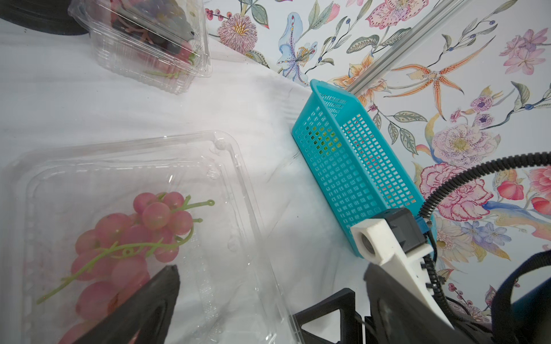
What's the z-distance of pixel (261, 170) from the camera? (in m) 0.310 meters
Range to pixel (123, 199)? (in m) 0.176 meters
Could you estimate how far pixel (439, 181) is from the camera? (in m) 0.545 meters
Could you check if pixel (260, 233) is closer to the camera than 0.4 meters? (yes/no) yes
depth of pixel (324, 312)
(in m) 0.198 meters
